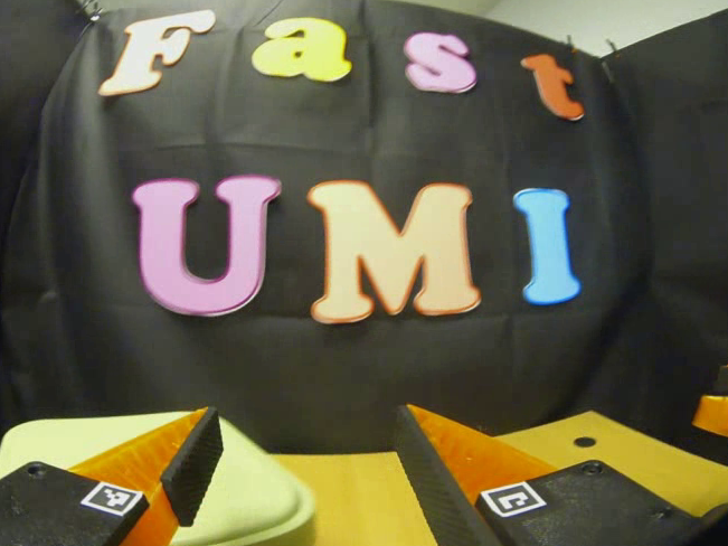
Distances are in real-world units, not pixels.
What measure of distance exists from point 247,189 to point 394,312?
385mm

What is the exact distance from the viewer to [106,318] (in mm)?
578

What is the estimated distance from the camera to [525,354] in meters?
0.688

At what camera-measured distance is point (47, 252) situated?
550mm

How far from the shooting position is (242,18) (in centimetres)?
64.6

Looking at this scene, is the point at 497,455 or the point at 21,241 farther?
the point at 21,241

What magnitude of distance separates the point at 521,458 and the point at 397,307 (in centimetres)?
56.9

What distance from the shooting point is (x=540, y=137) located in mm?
716

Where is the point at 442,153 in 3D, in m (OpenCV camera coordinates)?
(0.171, -0.278, 0.692)

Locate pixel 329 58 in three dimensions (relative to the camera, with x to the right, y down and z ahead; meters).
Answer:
(-0.062, -0.559, 0.677)

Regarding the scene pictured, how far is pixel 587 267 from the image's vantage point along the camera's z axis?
2.318ft

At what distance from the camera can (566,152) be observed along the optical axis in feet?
2.370

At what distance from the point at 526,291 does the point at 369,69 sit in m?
0.650

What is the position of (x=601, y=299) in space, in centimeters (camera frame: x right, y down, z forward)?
(56.9, 7.9, 70.6)

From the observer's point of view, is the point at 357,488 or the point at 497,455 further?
the point at 357,488

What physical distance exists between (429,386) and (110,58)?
1.194 m

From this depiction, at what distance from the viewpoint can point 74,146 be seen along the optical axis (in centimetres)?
55.9

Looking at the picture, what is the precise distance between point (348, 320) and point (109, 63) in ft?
3.109

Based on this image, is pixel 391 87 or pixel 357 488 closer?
pixel 357 488

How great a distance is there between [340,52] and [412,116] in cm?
25.7

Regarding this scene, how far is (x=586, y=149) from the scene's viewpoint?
732 mm
